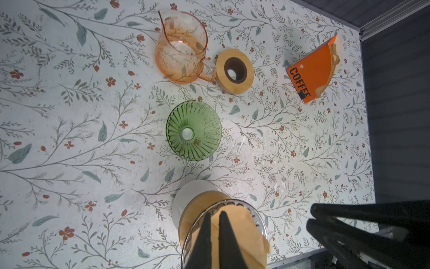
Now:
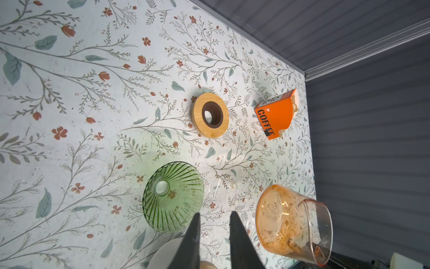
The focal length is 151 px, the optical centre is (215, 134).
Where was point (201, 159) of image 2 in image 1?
[225, 115]
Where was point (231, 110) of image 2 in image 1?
[258, 69]
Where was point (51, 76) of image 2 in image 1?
[104, 39]
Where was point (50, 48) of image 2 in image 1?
[103, 18]
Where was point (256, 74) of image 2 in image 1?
[290, 32]
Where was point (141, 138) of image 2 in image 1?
[170, 90]
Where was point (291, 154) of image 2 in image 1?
[336, 123]
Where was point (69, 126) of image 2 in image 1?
[117, 77]
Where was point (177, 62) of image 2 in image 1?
[201, 23]
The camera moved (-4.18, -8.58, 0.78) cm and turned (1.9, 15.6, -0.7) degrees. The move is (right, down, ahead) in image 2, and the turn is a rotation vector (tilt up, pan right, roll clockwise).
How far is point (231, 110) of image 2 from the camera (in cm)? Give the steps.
In image 1: (258, 69)
Lens distortion: small, but non-square pixels can throw off triangulation
Depth by eye ≈ 42.5 cm
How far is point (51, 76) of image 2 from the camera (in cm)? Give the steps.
In image 1: (104, 39)
Lens distortion: small, but non-square pixels can throw off triangulation
Depth by eye ≈ 21.9 cm
